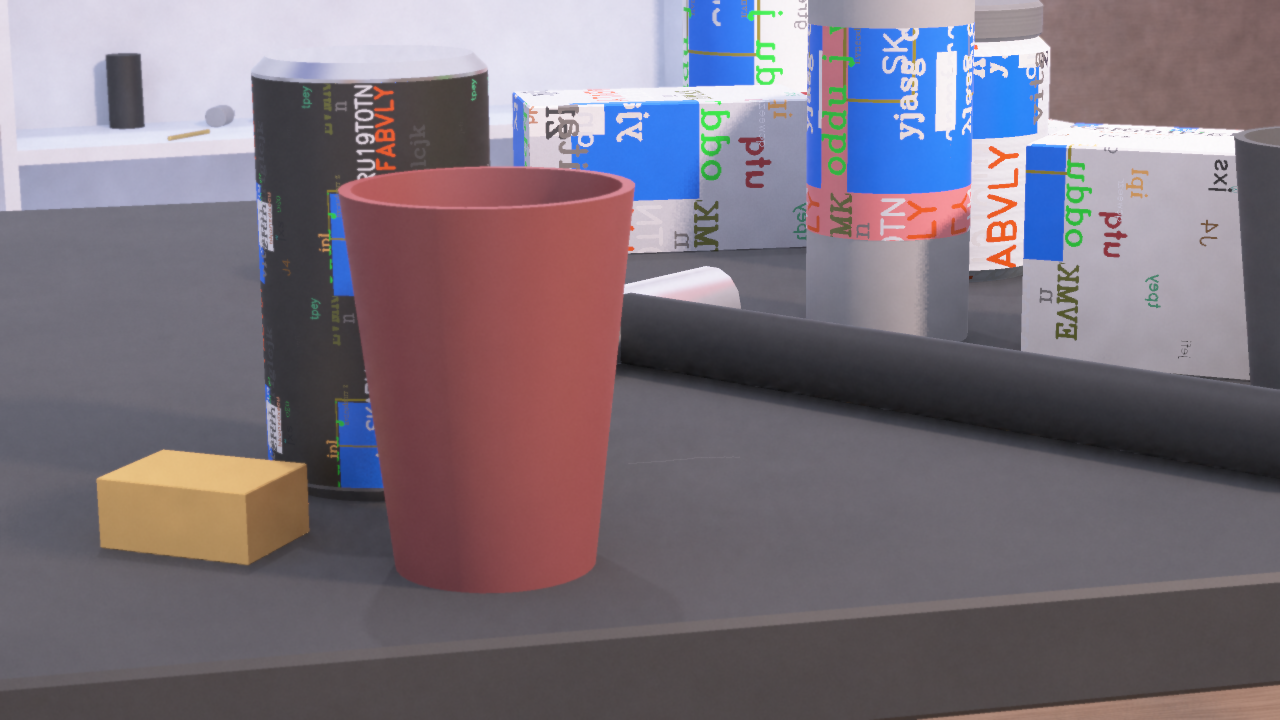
how long is the thing, the block seen at (203,506)
Give it in m.
0.055
how long is the thing, the cup seen at (490,364)
Give it in m.
0.113
0.097 meters wide hole, the cup seen at (490,364) pass or not
Yep
